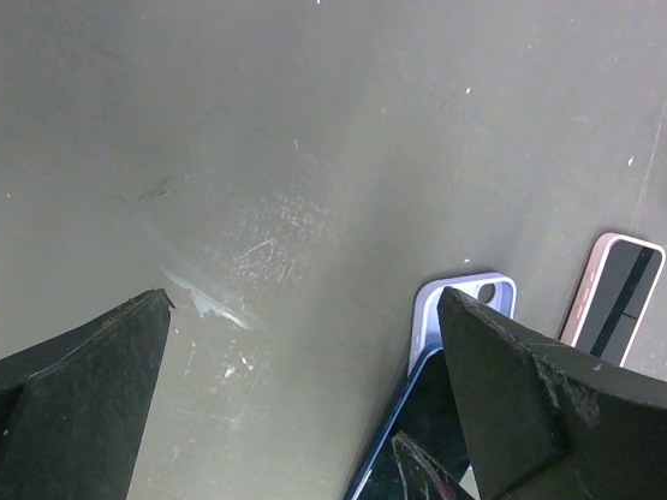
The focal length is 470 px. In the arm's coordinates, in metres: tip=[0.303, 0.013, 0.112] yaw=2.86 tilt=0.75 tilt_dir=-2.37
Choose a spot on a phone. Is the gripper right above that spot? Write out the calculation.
Phone: pixel (624, 267)
Going straight down, the gripper lands at: (222, 239)
Error right in the picture ≈ 0.311 m
Error up in the picture ≈ -0.050 m
Picture right, in the arm's axes = (cos(yaw), sin(yaw)) = (cos(2.86), sin(2.86)) = (-0.961, 0.278)
Picture up, in the arm's axes = (-sin(yaw), cos(yaw)) = (-0.278, -0.961)
Move = error right × picture right + error up × picture up = 0.311 × (-0.961, 0.278) + (-0.050) × (-0.278, -0.961) = (-0.285, 0.135) m
Target = tip + move = (0.303, 0.013) + (-0.285, 0.135) = (0.018, 0.148) m
Length of the move = √((-0.285)² + 0.135²) = 0.315 m
Lined up (within 0.02 m)? 0.315 ≥ 0.02, so no
